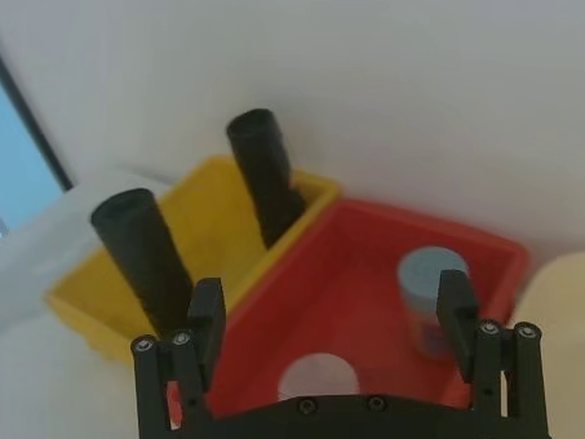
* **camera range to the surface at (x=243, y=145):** 42.9cm
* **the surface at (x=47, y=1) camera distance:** 60.0cm
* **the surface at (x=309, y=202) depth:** 49.9cm
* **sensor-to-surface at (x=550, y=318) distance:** 37.7cm
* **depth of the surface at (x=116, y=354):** 39.7cm
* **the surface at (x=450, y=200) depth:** 43.4cm
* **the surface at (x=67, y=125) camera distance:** 78.0cm
